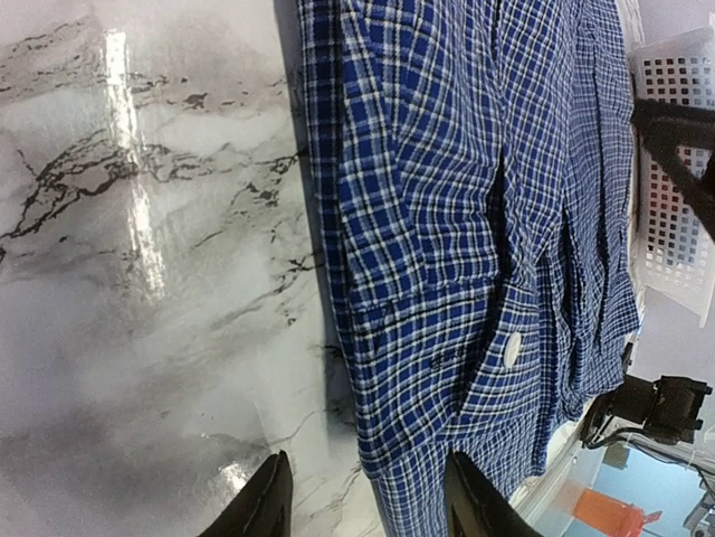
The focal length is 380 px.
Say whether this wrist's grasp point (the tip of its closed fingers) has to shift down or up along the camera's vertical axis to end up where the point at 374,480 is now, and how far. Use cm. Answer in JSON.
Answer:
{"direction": "down", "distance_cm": 2.6}

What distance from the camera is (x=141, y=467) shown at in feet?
0.249

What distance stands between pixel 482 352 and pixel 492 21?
0.410ft

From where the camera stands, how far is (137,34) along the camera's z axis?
0.058 metres

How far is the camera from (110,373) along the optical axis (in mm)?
69

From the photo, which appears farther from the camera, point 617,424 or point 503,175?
point 617,424

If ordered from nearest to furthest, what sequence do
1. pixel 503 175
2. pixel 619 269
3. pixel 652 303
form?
1. pixel 503 175
2. pixel 619 269
3. pixel 652 303

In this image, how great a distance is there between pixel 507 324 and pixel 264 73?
11.7 cm

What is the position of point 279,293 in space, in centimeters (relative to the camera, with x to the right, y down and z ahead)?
(-2.2, 0.4, 9.5)

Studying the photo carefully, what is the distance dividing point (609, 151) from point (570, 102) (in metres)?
0.098

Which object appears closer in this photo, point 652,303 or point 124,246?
point 124,246

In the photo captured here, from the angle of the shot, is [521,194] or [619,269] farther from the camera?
[619,269]

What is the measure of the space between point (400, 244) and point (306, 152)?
3.4 cm

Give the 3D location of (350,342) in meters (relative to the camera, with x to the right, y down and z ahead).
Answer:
(-0.004, 0.019, 0.105)

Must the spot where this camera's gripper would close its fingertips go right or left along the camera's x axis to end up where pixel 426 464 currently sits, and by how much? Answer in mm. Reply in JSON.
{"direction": "right", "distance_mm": 23}

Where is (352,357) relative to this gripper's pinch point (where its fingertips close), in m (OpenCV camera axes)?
(-0.004, -0.030, 0.012)

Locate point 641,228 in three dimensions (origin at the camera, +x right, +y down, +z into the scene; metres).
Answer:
(0.323, -0.055, 0.355)

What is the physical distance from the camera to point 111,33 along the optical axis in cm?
5.5

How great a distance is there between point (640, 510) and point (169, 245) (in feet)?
3.125

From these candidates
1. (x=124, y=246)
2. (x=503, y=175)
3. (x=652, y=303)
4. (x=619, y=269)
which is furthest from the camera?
(x=652, y=303)

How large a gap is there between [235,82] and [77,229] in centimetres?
4.7

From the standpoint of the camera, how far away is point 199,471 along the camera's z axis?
8.7 centimetres

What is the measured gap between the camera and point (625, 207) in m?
0.254

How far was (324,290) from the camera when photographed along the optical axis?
103mm

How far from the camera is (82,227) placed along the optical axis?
0.061 metres

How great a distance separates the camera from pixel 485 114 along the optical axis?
110 mm

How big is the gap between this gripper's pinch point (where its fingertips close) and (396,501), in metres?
0.054
